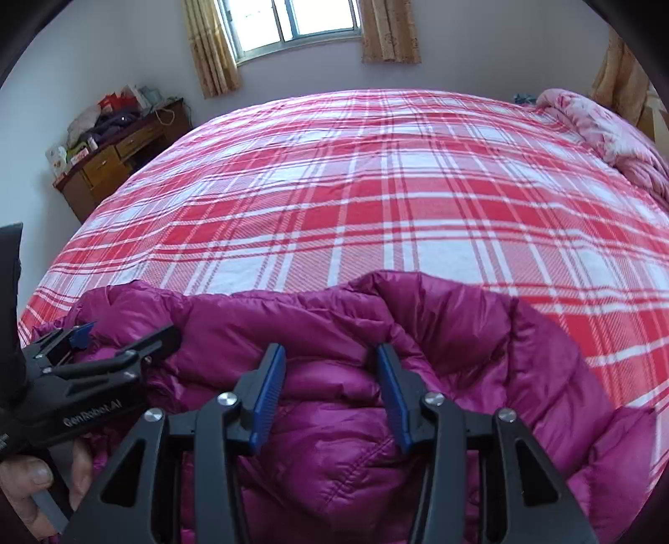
whats closer to the camera the point at 344,79 or the point at 380,353 point at 380,353
whats closer to the camera the point at 459,362 or the point at 141,232 point at 459,362
whats closer to the camera the point at 143,242 or the point at 521,131 point at 143,242
Could you tell me how far apart the point at 143,242 and the point at 322,455 really are in metres? A rough figure will do. Digits only. 0.32
Depth estimate for the point at 322,455, please. Use metres. A rough figure will do. Digits only. 0.08
Work out how far the point at 459,362 is from the point at 380,353. Use metres. A rough figure will do. Digits only. 0.04
